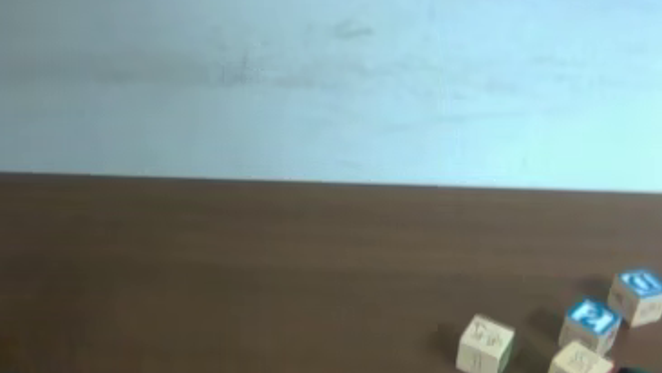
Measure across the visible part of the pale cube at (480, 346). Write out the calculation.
Physical size ≈ 3.4 cm
Edges: (462, 338), (508, 359)
Size in the image = √((508 - 462)² + (359 - 338)²) = 51 px
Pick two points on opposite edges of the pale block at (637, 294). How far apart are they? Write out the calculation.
Physical size ≈ 4.7 cm
Edges: (617, 276), (661, 315)
Size in the image = √((661 - 617)² + (315 - 276)²) = 59 px
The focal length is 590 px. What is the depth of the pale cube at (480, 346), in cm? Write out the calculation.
Distance from the camera = focal length · physical size / size in the image = 590 · 3.4 / 51 = 39.3 cm
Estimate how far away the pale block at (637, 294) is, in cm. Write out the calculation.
Distance from the camera = focal length · physical size / size in the image = 590 · 4.7 / 59 = 47.0 cm
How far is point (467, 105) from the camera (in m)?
0.602
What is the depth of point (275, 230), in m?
0.589
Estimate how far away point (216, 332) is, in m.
0.472
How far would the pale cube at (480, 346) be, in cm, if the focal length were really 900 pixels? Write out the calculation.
Distance from the camera = focal length · physical size / size in the image = 900 · 3.4 / 51 = 60.0 cm
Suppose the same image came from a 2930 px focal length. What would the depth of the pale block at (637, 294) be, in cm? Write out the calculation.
Distance from the camera = focal length · physical size / size in the image = 2930 · 4.7 / 59 = 233.4 cm
